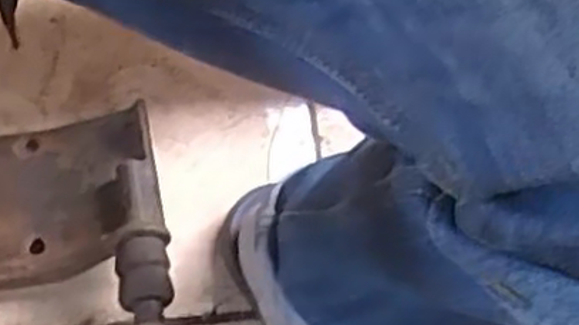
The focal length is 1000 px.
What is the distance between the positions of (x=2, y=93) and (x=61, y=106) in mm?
45

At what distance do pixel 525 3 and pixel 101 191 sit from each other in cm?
45.5

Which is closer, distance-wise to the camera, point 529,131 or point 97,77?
point 529,131

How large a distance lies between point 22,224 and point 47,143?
0.211 feet

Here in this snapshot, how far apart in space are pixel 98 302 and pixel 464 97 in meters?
0.45

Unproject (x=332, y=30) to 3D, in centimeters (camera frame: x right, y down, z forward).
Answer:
(1.3, -4.1, 31.4)

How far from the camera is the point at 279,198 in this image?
1.811ft

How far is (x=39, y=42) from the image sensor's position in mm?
722

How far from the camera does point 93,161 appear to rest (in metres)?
0.68

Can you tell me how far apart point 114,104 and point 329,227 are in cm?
30.7

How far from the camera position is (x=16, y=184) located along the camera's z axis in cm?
67.5

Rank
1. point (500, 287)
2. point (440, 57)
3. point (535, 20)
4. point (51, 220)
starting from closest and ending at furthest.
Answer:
point (535, 20), point (440, 57), point (500, 287), point (51, 220)

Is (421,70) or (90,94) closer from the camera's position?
(421,70)

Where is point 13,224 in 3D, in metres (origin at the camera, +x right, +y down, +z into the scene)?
(-0.185, 0.042, 0.659)

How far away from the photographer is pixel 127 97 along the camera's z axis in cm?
70.9

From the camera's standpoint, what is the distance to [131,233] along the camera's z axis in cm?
62.4

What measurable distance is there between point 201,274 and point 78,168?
0.11 m

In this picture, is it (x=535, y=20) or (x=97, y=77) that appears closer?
(x=535, y=20)

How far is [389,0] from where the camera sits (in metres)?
0.29

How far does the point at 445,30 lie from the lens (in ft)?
0.90

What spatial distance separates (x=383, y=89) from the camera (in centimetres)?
29.9

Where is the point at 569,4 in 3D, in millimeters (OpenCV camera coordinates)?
(67, -38, 245)

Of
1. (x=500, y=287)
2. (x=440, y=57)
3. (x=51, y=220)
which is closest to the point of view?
(x=440, y=57)
